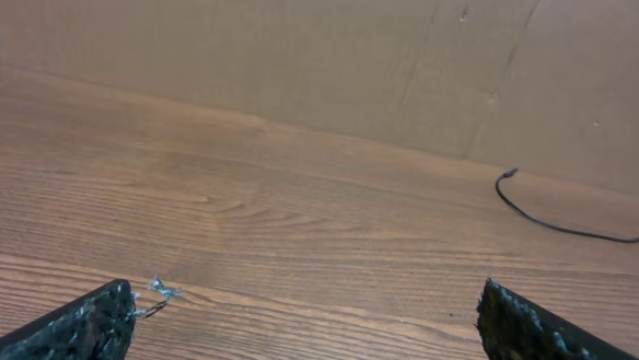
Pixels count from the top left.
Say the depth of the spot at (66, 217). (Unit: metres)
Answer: 0.322 metres
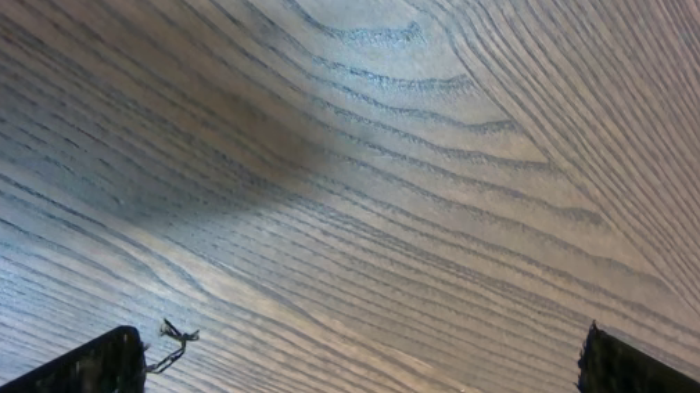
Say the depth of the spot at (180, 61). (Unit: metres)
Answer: 0.151 metres
